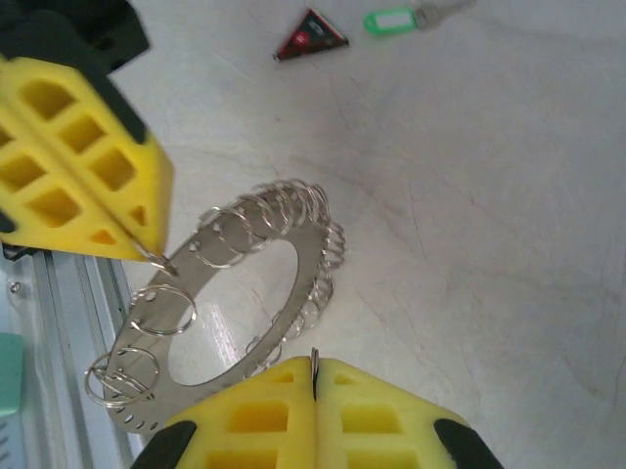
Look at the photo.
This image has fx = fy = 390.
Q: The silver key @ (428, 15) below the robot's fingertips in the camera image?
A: no
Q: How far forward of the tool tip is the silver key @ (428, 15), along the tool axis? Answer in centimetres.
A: 31.1
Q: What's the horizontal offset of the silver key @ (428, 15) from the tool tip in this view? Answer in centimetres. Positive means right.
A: 10.0
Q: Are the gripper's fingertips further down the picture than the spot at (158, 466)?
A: no
